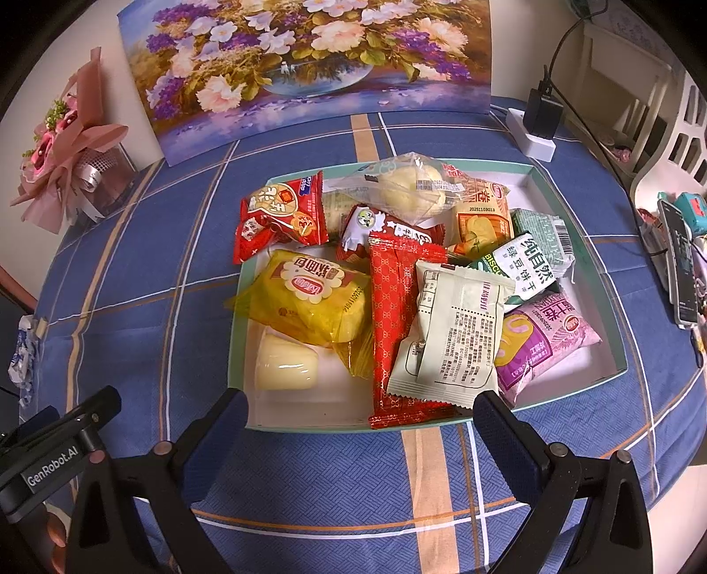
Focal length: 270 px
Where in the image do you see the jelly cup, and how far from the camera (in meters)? x=285, y=361, 0.16 metres
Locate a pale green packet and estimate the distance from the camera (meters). x=455, y=331, 0.14 metres
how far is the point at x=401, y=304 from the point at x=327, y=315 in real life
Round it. 0.05 metres
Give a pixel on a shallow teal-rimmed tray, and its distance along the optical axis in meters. x=588, y=271, 0.17 metres
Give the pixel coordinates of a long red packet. x=397, y=326
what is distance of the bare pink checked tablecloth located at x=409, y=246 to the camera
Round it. No bare pink checked tablecloth in this image
